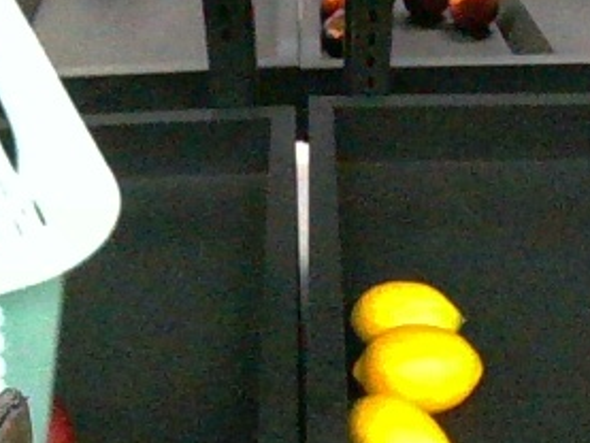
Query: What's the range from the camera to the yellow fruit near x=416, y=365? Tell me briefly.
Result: About 24.0 in from the camera.
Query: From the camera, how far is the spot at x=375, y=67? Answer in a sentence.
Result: It's roughly 36.0 in from the lens.
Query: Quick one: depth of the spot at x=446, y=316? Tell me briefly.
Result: 26.5 in from the camera.
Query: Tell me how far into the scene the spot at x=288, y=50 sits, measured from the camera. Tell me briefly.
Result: Somewhere near 39.3 in.
